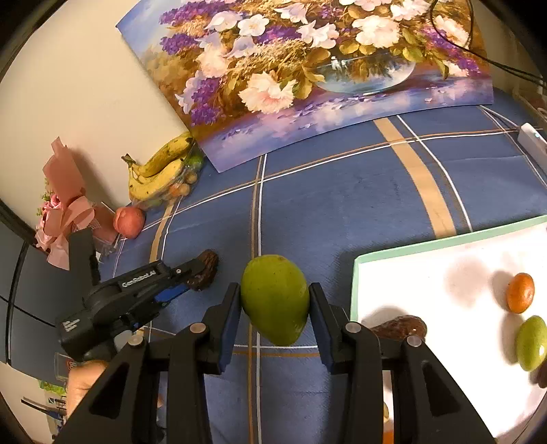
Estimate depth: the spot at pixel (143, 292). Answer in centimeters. 14.5 cm
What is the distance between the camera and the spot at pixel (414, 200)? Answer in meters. 0.177 m
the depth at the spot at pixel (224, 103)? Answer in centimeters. 27.1 cm
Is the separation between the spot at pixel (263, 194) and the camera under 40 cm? yes
